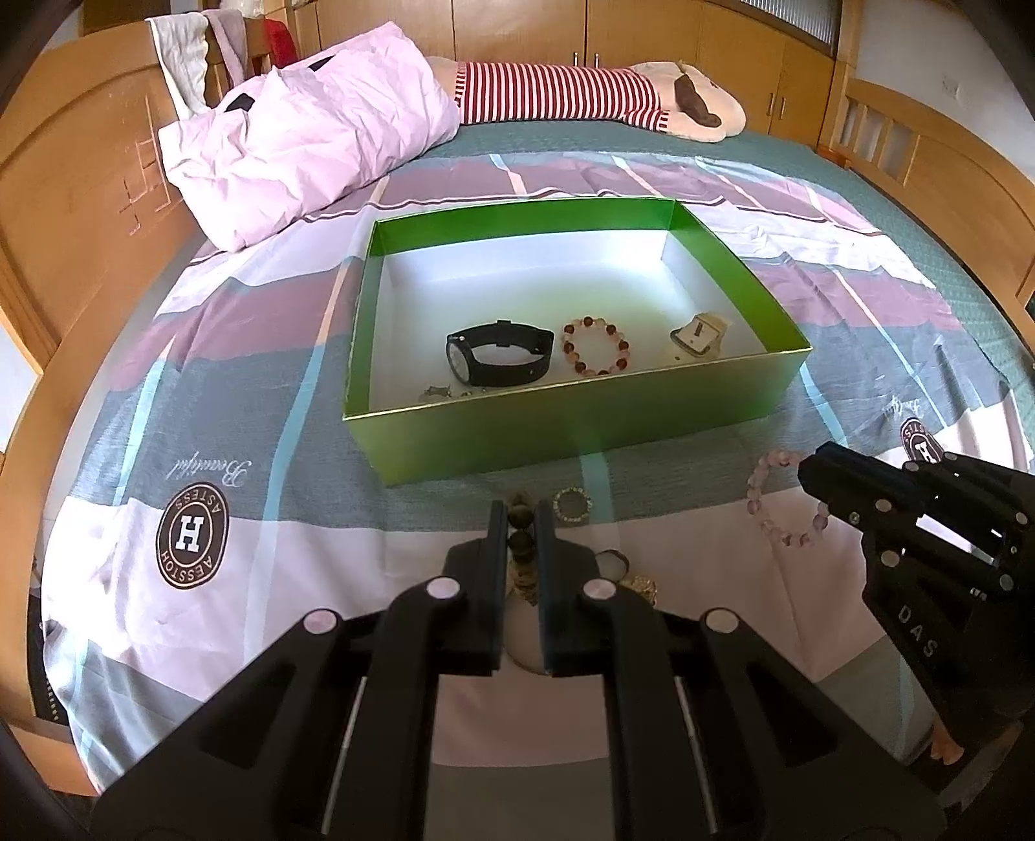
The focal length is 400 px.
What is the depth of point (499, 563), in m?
0.092
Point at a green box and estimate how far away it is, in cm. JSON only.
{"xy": [512, 427], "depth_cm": 19.6}
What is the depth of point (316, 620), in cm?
6.6
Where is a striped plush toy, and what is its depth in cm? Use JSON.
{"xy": [670, 98], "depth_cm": 70.4}
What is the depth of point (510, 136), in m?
0.664
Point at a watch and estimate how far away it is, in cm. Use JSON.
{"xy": [501, 334], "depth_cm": 28.2}
